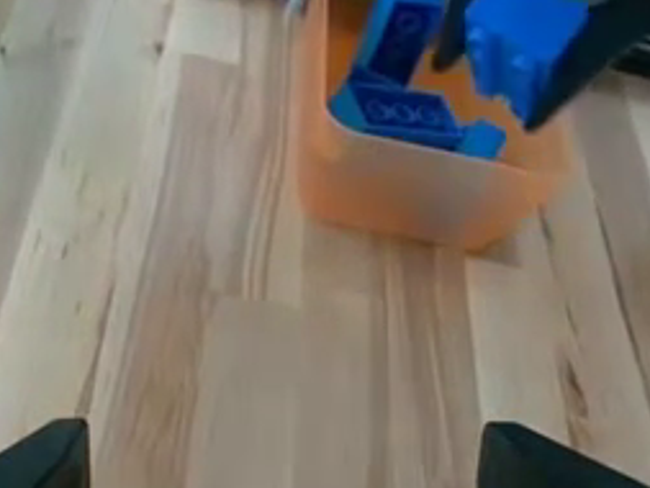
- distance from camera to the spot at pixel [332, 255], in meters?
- 0.430 m
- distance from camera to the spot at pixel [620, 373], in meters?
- 0.437 m
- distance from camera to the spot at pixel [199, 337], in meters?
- 0.373 m
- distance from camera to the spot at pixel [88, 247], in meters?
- 0.386 m
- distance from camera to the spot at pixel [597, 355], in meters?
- 0.440 m
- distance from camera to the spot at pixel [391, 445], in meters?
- 0.367 m
